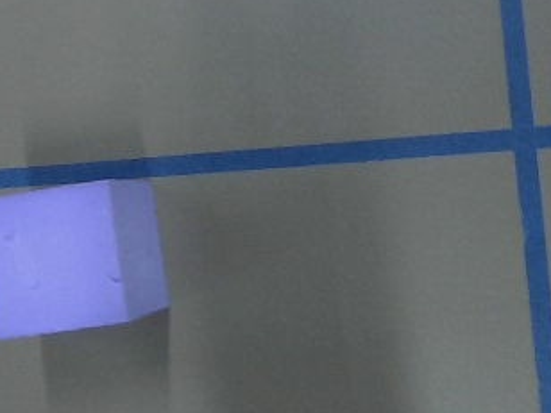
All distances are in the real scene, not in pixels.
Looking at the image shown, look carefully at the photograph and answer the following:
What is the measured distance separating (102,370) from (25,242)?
0.322ft

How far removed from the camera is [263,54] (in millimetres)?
436

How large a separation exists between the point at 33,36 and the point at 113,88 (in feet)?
0.19

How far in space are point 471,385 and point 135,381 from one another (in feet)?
0.56

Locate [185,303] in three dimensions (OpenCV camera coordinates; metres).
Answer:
(-0.047, 0.050, 0.436)

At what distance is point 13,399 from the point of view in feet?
1.49

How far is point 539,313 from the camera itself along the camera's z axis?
409mm

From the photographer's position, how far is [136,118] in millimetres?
447

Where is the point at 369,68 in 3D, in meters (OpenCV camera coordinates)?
(0.049, -0.072, 0.426)

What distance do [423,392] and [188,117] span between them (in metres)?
0.18

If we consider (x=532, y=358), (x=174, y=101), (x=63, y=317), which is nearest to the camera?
(x=63, y=317)

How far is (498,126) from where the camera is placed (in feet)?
1.36

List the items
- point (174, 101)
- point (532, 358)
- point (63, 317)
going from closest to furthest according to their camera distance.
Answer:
1. point (63, 317)
2. point (532, 358)
3. point (174, 101)

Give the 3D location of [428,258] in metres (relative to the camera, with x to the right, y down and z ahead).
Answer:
(0.077, 0.026, 0.419)

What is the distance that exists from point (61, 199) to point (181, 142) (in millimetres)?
84

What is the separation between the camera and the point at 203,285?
435 mm

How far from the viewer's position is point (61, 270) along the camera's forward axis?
0.38m

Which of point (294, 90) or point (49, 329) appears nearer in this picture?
point (49, 329)

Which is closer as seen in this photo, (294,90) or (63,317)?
(63,317)

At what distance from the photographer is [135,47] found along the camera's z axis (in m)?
0.45

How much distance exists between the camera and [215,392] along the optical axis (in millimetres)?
434

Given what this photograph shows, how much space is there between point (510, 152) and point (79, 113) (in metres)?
0.23

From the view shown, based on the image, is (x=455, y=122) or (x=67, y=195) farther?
(x=455, y=122)
